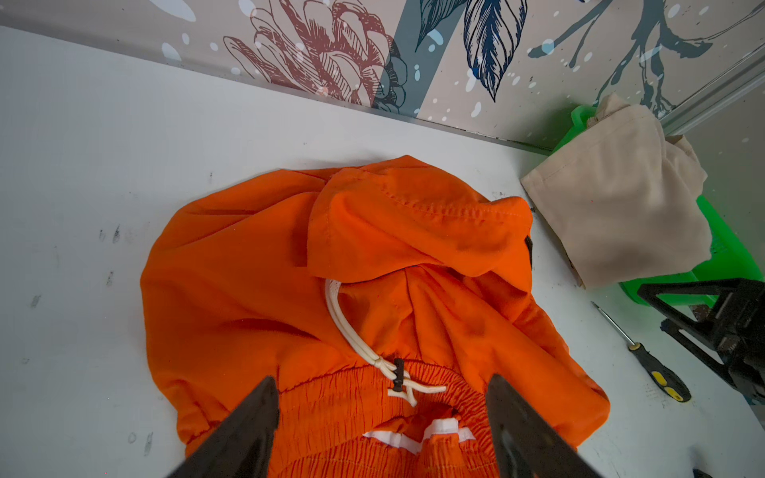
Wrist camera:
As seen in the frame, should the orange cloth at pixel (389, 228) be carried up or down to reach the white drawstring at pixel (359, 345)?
down

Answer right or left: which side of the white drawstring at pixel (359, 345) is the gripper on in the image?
right

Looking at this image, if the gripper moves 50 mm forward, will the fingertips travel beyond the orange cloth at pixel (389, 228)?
no

